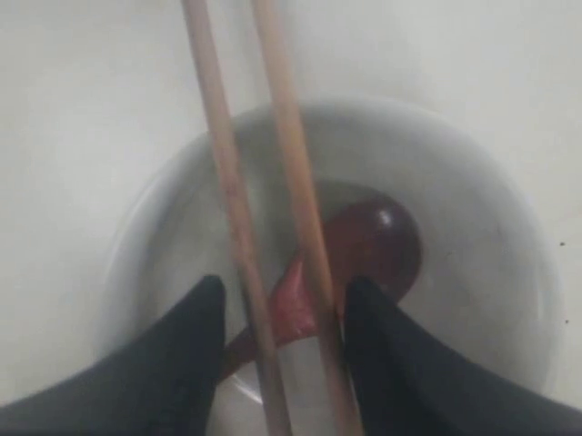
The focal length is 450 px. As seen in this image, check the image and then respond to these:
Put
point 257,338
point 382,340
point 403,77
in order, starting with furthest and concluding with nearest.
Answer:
point 403,77, point 257,338, point 382,340

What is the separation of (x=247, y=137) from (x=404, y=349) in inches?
3.96

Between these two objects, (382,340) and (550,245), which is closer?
(382,340)

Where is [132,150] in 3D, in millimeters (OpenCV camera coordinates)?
(-56, -17, 160)

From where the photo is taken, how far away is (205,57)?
6.33 inches

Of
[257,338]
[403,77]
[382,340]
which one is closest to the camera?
[382,340]

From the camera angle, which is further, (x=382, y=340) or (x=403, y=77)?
(x=403, y=77)

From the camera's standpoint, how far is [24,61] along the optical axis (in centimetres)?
15.5

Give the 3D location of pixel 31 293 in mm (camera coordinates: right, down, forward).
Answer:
(-92, 34, 161)

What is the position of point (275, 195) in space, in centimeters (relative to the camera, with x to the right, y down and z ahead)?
(-0.5, -0.1, 16.2)

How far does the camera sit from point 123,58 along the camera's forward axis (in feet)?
0.520

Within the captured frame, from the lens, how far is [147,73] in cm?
16.0

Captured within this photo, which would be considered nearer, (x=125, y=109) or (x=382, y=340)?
(x=382, y=340)

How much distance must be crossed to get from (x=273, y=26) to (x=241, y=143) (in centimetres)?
4.4

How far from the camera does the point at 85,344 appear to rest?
0.162 metres

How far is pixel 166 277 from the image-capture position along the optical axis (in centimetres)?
15.9

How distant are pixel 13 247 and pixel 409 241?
0.458 ft

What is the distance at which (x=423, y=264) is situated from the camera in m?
0.164

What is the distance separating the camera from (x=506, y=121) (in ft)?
0.582

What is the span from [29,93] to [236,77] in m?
0.071

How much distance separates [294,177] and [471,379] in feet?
0.324

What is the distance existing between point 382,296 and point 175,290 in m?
0.085

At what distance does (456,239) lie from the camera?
15.9 cm
